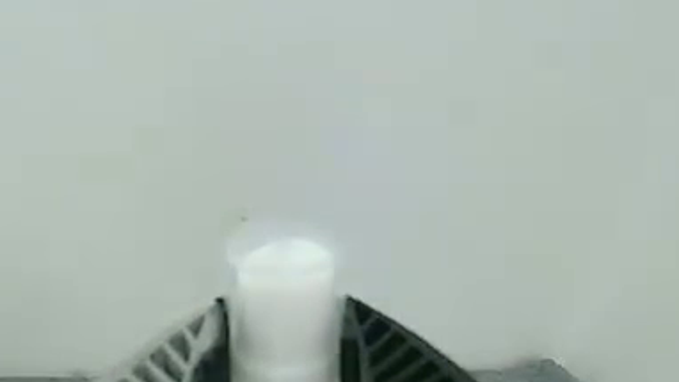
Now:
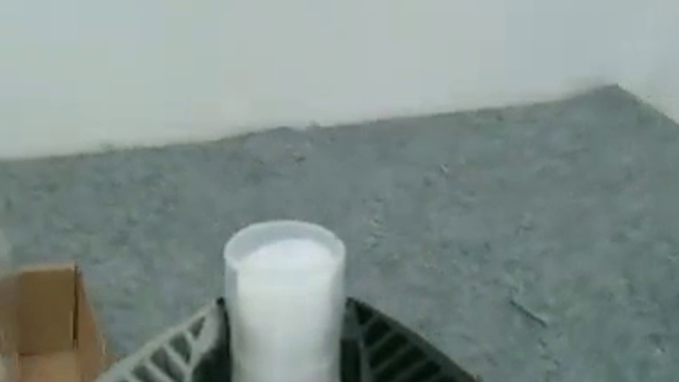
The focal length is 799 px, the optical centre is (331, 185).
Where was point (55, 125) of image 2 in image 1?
[35, 349]
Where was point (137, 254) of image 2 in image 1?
out of view
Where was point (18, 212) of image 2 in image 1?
out of view
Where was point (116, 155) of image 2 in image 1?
out of view
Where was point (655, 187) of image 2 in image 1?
out of view
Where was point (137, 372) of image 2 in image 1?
on the gripper
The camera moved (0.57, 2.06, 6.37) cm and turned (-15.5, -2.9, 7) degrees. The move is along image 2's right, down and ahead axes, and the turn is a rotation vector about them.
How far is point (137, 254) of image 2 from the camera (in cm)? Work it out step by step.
In image 1: out of view, so can't triangulate
Estimated depth: about 45.5 cm
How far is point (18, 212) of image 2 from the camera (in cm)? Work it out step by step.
In image 1: out of view, so can't triangulate
Estimated depth: about 46.2 cm
